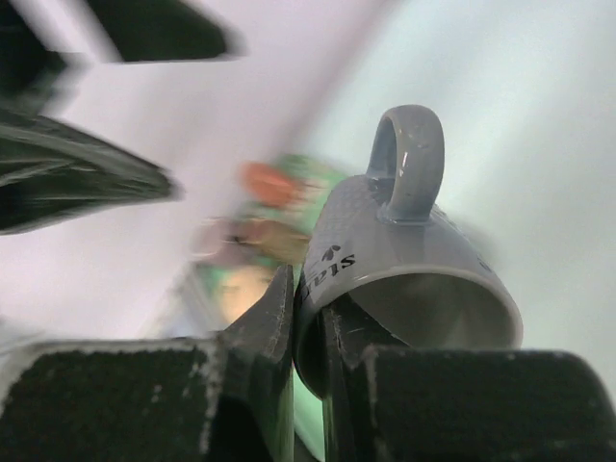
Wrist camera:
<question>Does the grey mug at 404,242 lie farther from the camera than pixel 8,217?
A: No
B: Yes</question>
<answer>A</answer>
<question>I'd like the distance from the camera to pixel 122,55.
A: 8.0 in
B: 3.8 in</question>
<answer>A</answer>
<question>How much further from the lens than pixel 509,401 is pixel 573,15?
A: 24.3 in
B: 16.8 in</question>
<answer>B</answer>
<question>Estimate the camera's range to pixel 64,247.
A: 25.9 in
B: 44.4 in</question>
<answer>A</answer>
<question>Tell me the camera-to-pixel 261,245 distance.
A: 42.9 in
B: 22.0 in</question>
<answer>B</answer>
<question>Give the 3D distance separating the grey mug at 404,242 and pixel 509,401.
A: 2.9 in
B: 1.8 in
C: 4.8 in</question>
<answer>A</answer>
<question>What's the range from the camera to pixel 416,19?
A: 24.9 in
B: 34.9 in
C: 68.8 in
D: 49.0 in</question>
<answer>A</answer>
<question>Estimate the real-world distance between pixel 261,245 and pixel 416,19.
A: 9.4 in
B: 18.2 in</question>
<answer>B</answer>
